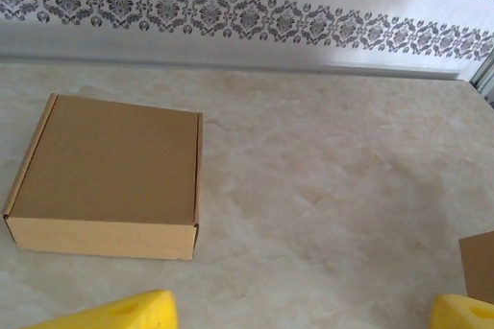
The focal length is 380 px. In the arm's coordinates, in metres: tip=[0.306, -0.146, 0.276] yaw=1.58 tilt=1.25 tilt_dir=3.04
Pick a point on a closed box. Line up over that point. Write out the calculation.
Closed box: pixel (107, 176)
Spot straight below the gripper: below the image
Offset right in the image ≈ -0.119 m
Offset up in the image ≈ 0.197 m
Image right, in the arm's axes = (cos(yaw), sin(yaw)) = (cos(1.58), sin(1.58)) = (-0.009, 1.000)
Image up, in the arm's axes = (-sin(yaw), cos(yaw)) = (-1.000, -0.009)
Move = offset right * image right + offset up * image up = -0.119 * (-0.009, 1.000) + 0.197 * (-1.000, -0.009) = (-0.196, -0.121) m
Target = tip + move = (0.306, -0.146) + (-0.196, -0.121) = (0.110, -0.267) m
Length of the move = sqrt((-0.196)^2 + (-0.121)^2) = 0.230 m
Lined up to begin with (within 0.02 m)? 0.230 >= 0.02, so no
